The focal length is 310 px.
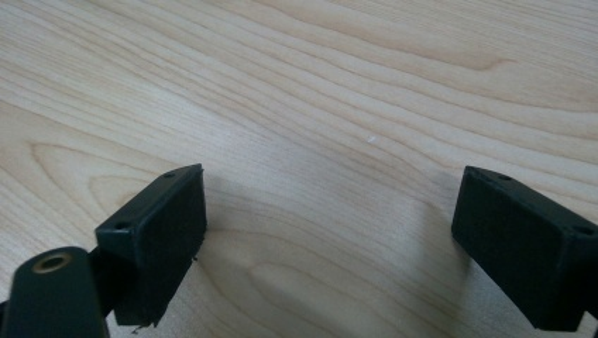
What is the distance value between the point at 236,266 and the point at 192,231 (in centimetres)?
2.2

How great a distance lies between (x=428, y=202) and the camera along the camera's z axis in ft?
0.346

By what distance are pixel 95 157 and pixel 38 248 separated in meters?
0.035

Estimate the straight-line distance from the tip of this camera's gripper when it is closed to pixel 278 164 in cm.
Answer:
1.8

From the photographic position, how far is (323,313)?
0.090m

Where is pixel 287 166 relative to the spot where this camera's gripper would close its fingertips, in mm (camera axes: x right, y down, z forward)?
(-13, -7, 0)

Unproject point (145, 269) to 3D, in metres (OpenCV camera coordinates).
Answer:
(-0.031, 0.020, 0.061)

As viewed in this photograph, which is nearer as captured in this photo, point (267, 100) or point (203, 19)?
point (267, 100)

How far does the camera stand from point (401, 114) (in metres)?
0.123

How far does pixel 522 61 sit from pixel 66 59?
8.11 inches

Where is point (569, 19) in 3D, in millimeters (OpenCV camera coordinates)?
(131, -73, 148)

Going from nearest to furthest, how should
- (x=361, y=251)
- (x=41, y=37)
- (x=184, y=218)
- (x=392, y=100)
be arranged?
(x=184, y=218) < (x=361, y=251) < (x=392, y=100) < (x=41, y=37)

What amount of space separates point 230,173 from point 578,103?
0.468 feet

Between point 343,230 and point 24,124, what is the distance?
0.435 ft

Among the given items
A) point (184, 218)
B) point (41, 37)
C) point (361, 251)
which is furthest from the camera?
point (41, 37)

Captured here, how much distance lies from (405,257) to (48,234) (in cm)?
11.8

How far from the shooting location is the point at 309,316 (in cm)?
9.0

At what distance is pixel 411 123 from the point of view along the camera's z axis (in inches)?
4.75

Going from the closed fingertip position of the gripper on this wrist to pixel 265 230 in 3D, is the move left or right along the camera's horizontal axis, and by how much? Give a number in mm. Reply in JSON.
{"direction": "left", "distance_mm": 20}

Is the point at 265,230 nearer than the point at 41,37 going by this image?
Yes

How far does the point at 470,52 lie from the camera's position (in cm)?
13.8

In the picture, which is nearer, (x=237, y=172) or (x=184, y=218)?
(x=184, y=218)

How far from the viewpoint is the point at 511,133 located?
11.8 cm

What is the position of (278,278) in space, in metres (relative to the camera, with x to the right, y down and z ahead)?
(-0.006, 0.034, 0.095)

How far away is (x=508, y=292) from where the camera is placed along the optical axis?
0.070 meters

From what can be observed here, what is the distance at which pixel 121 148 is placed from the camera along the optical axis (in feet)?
0.383

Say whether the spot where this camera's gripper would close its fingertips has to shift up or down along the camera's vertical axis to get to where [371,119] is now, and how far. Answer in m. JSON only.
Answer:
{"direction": "up", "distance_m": 0.026}
